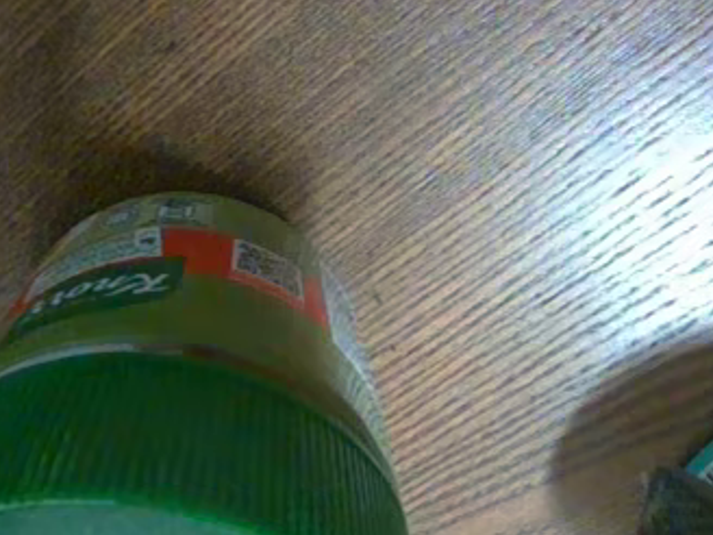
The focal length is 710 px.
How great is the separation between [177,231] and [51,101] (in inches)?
1.62

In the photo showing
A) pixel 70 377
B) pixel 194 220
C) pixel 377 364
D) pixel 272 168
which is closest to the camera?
pixel 70 377

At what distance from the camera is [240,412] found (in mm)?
73

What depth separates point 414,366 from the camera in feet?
0.514

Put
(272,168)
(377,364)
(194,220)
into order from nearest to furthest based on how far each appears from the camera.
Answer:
(194,220), (272,168), (377,364)

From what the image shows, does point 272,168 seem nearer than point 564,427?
Yes

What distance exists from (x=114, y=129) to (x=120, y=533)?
87 mm

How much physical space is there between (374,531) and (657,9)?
10.7cm

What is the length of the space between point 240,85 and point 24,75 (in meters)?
0.039

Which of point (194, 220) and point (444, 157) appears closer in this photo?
point (194, 220)

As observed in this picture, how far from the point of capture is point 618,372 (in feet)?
0.537

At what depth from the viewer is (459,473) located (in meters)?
0.171

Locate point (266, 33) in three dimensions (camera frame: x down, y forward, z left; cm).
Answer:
(-4.2, 12.4, 1.6)

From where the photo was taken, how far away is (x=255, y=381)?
0.078 m

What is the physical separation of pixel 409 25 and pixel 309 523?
91 millimetres

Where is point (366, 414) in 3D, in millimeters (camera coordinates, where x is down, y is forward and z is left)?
(19, 94, -1)

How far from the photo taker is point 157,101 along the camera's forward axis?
12.6 cm

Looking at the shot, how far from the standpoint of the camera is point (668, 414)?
17.0cm

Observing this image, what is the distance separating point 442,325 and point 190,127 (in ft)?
0.219

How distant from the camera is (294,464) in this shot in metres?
0.070

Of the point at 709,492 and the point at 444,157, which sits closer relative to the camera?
the point at 709,492

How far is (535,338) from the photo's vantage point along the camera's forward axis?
0.157 meters

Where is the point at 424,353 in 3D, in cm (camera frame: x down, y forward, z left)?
(1.8, 15.6, -1.4)
